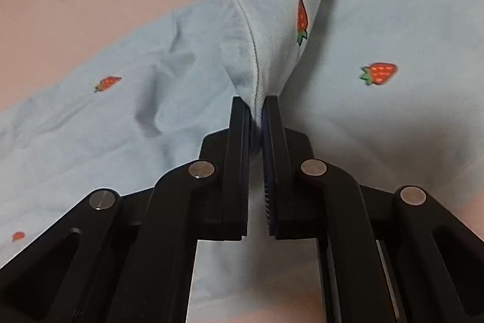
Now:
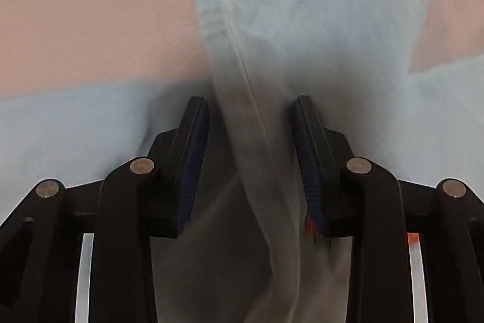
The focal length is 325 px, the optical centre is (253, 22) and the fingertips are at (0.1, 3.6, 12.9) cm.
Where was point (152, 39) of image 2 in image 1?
[185, 2]
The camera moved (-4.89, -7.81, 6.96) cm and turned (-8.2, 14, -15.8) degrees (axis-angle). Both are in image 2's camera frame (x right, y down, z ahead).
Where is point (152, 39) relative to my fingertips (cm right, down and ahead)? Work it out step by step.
Match in image 1: (185, 2)
Lens distortion: small
With the camera's turn undone = (185, 2) rotated by (8.2, -14, 15.8) degrees = (110, -81)
Disparity in y = -81 - 39 = -120 px
Pixels from centre = -81 - 22 = -103 px
Depth = (focal length * move down - pixels from centre * move ahead) / disparity = (325 * (-7.81) - (-103) * 6.96) / (-120) = (-2538.25 - (-716.88)) / (-120) = -1821.37 / (-120) = 15.2 cm
Right of the camera ~ -4.9 cm
Down from the camera ~ 0.8 cm
From the fingertips = (right, down, depth) - fingertips = (-4.9, 0.8, 15.2) - (0.1, 3.6, 12.9) = (-5.0, -2.8, 2.3) cm
Between the fingers? no
